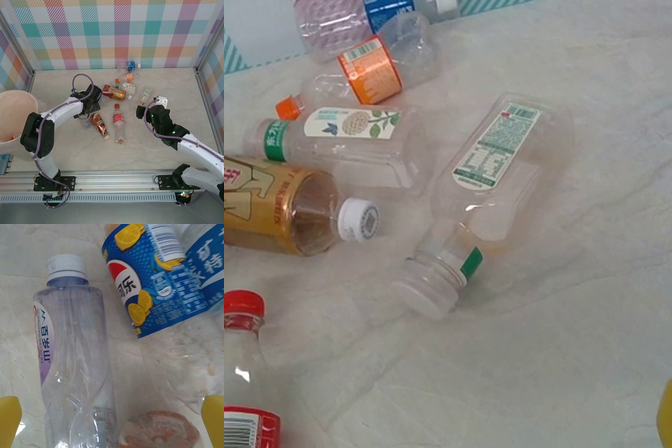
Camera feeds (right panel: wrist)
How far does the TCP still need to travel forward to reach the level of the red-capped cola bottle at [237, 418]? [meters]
0.108 meters
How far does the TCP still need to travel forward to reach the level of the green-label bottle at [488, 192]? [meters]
0.199 meters
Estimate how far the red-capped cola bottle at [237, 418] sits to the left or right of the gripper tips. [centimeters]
left: 9.6 centimeters
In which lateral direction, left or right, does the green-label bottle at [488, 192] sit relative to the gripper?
right
